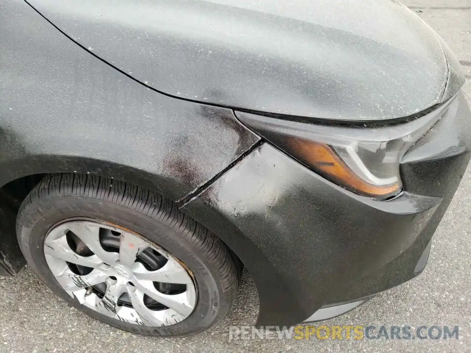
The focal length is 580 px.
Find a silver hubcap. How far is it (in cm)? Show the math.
Position in the image: (119, 274)
Endpoints: (45, 239), (194, 307)
Span in the image = √((194 − 45)² + (307 − 239)²) = 164 px
Real span ≈ 45.6 cm
Distance = focal length × real span ÷ span in the image = 580 × 45.6 ÷ 164 = 161.3 cm
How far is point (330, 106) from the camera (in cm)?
136.7
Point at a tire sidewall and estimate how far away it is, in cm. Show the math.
Position in the image: (137, 224)
Endpoints: (20, 211), (229, 305)
Span in the image = √((229 − 20)² + (305 − 211)²) = 229 px
Real span ≈ 59.2 cm
Distance = focal length × real span ÷ span in the image = 580 × 59.2 ÷ 229 = 149.9 cm
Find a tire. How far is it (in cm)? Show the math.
Position in the image: (139, 220)
Endpoints: (29, 194), (237, 290)
Span in the image = √((237 − 29)² + (290 − 194)²) = 229 px
Real span ≈ 57.3 cm
Distance = focal length × real span ÷ span in the image = 580 × 57.3 ÷ 229 = 145.1 cm
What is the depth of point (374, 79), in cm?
142.4
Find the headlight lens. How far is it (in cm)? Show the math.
Position in the image: (347, 149)
Endpoints: (238, 117), (402, 156)
Span in the image = √((402 − 238)² + (156 − 117)²) = 169 px
Real span ≈ 39.3 cm
Distance = focal length × real span ÷ span in the image = 580 × 39.3 ÷ 169 = 134.9 cm
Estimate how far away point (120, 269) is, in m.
1.62
